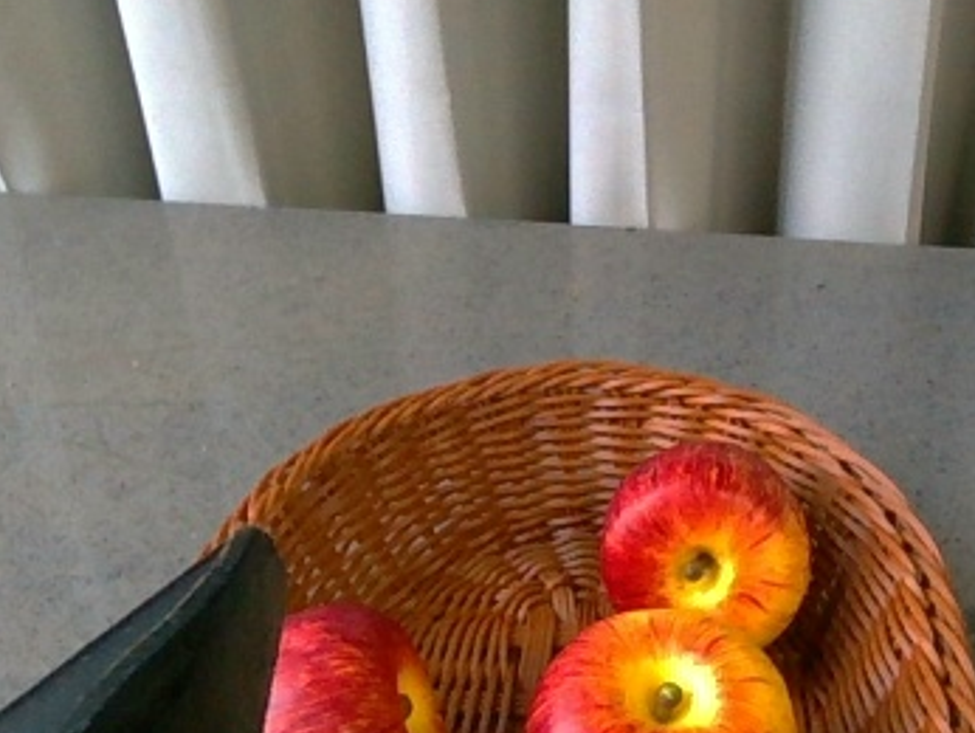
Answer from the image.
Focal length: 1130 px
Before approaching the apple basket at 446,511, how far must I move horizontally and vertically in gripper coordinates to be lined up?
You'd move 0.075 meters left and 0.202 meters down.

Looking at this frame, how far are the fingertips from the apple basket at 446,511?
I'd put it at 0.337 meters.

